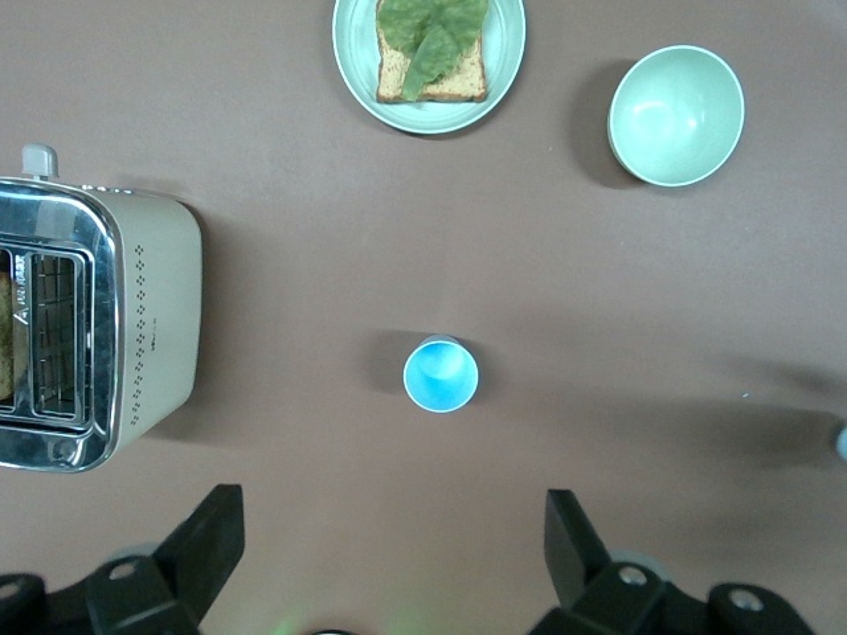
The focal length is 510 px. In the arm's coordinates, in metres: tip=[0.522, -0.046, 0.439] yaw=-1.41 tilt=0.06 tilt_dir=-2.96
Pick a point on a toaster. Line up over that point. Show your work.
Toaster: pixel (98, 261)
Spot straight below the gripper: (418, 320)
Gap right in the image ~ -0.260 m
Gap up in the image ~ 0.080 m
Image right, in the arm's axes = (cos(yaw), sin(yaw)) = (cos(-1.41), sin(-1.41)) = (0.160, -0.987)
Image up, in the arm's axes = (-sin(yaw), cos(yaw)) = (0.987, 0.160)
Move = gap right * image right + gap up * image up = -0.260 * (0.160, -0.987) + 0.080 * (0.987, 0.160) = (0.037, 0.269) m
New position = tip + move = (0.522, -0.046) + (0.037, 0.269) = (0.559, 0.223) m
Distance to move = sqrt(0.037**2 + 0.269**2) = 0.272 m
Lined up to begin with (within 0.02 m)? 0.272 >= 0.02, so no
